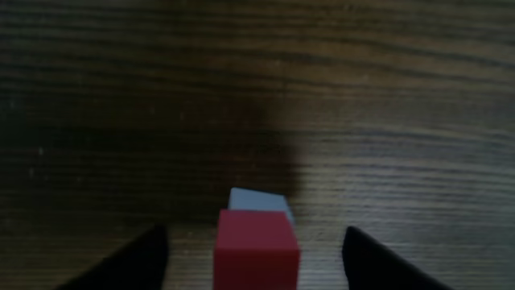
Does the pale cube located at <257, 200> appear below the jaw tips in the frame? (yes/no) No.
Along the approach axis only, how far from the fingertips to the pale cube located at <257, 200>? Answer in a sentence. Looking down the gripper's axis, the fingertips are behind the pale cube located at <257, 200> by 2.4 cm.
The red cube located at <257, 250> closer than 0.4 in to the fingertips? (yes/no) no
